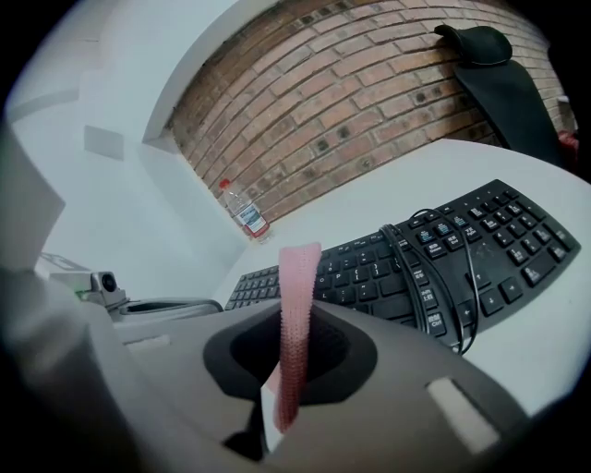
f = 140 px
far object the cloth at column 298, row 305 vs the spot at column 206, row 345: The cloth at column 298, row 305.
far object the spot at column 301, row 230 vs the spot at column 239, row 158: The spot at column 239, row 158.
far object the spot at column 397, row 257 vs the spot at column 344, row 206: The spot at column 344, row 206.
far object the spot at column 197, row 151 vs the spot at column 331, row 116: The spot at column 197, row 151.
